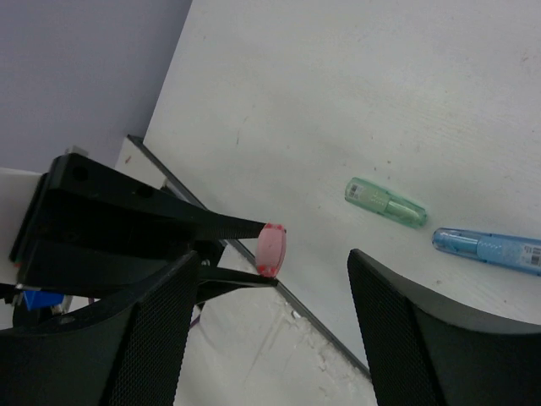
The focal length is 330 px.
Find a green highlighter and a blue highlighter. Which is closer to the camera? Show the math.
Green highlighter: at (385, 201), depth ≈ 32.0 cm
Blue highlighter: at (486, 248), depth ≈ 26.3 cm
Depths: 26.3 < 32.0
Closer: blue highlighter
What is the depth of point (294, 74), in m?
0.421
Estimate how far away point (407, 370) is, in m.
0.086
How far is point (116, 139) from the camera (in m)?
0.684
